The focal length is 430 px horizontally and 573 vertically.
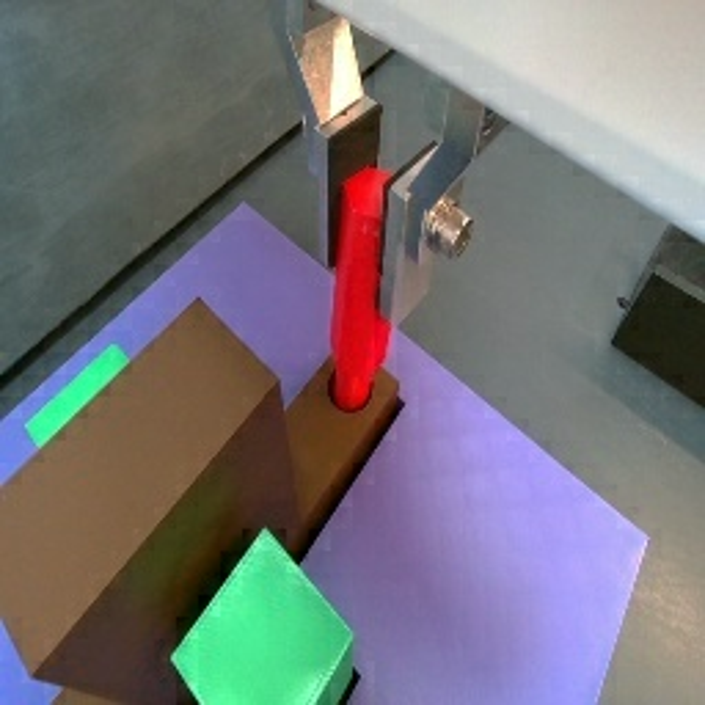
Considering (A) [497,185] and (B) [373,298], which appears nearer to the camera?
(B) [373,298]

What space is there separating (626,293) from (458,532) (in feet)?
0.689

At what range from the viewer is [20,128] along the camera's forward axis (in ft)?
0.845

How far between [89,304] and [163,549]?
0.800ft

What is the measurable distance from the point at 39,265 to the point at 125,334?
107mm

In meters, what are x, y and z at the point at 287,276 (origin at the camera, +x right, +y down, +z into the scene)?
(-0.029, -0.030, 0.222)

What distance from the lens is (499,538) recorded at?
0.161m

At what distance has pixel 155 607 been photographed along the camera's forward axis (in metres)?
0.093

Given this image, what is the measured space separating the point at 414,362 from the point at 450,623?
8.4 centimetres

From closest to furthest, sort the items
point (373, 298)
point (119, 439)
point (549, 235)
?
1. point (119, 439)
2. point (373, 298)
3. point (549, 235)

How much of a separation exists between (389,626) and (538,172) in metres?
0.305

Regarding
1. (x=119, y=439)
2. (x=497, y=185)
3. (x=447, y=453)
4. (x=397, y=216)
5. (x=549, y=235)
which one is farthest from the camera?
(x=497, y=185)

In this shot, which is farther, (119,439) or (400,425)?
(400,425)

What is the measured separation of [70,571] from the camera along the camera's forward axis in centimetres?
7.9

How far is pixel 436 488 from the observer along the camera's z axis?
170 mm

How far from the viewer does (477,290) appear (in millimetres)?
289

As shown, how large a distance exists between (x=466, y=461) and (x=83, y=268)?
0.828 ft

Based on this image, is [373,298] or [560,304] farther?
[560,304]

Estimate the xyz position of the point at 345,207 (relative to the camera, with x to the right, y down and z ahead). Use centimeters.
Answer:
(0.0, -3.5, 13.5)

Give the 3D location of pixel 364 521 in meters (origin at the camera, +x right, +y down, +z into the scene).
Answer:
(0.008, 0.047, 0.164)

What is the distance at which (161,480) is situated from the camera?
8.7 cm

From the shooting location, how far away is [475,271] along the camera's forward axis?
0.297m

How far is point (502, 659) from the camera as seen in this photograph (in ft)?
0.469
